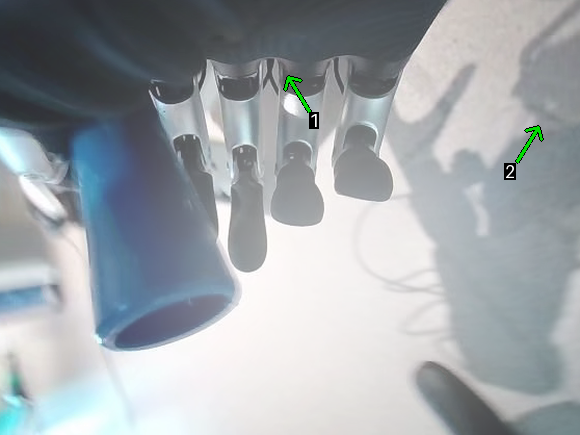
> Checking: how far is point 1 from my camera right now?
12.1 centimetres from the camera.
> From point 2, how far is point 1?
Around 33.9 centimetres.
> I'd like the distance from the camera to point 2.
Its depth is about 35.3 centimetres.
